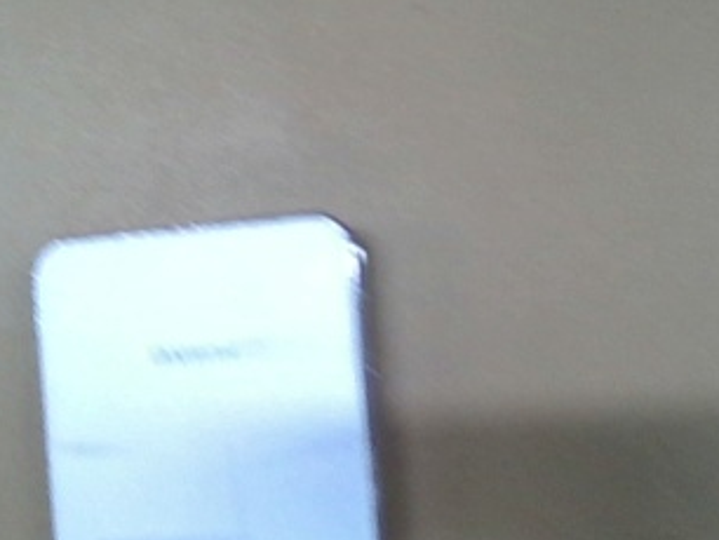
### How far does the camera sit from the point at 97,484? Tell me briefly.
Its depth is about 19.9cm.

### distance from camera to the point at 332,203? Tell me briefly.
21.9cm from the camera.

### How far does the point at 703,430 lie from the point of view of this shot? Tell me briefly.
Approximately 21.3cm.

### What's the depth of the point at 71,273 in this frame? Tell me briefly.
20.3cm from the camera.

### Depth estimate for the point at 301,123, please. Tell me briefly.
Somewhere near 22.1cm.

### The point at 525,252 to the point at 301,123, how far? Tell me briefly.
Roughly 6.2cm.

